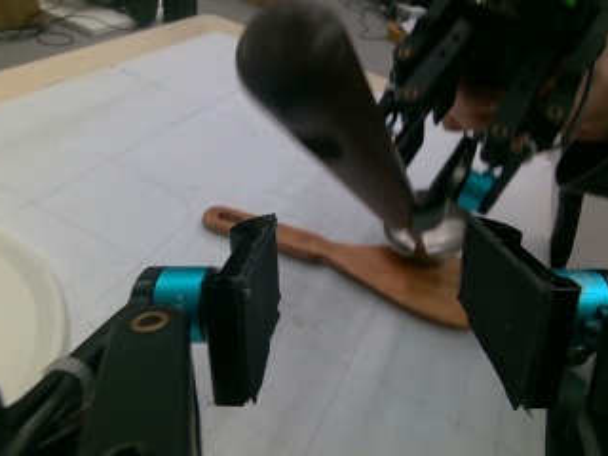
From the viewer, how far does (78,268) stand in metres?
0.274

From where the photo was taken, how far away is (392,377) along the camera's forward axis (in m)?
0.250

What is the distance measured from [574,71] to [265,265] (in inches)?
6.09

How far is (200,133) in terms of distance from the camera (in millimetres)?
408

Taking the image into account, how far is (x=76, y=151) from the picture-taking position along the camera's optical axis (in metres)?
0.360

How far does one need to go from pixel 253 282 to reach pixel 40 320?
20.7cm

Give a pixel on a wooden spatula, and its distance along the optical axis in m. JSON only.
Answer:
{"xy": [375, 272], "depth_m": 0.301}

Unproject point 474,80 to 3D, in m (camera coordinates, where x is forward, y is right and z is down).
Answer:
(0.206, 0.088, -0.076)

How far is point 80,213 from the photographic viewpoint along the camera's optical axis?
1.011 ft

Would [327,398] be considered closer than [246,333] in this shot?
No

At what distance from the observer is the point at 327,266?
0.307 metres

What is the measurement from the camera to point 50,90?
0.421 metres

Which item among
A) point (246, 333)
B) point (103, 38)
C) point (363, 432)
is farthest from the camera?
point (103, 38)

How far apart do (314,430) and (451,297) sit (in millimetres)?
141

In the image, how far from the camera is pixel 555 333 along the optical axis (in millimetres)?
70

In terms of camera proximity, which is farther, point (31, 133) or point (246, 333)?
point (31, 133)

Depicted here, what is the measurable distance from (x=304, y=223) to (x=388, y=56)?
247.9 centimetres

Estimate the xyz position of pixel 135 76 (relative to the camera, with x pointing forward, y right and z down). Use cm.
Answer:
(47.0, -18.6, -16.8)
